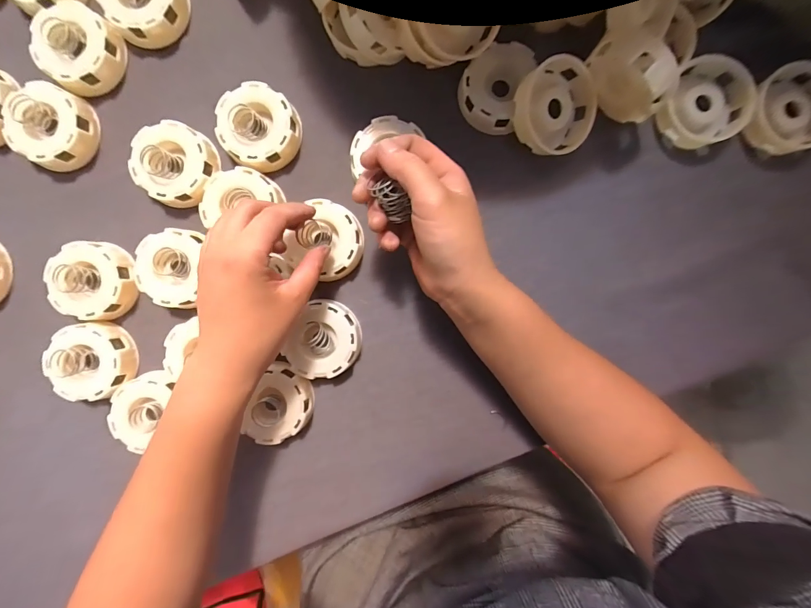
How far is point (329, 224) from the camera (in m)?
0.28
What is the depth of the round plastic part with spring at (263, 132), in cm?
29.4
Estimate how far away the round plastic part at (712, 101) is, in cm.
29.1
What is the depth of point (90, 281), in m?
0.29
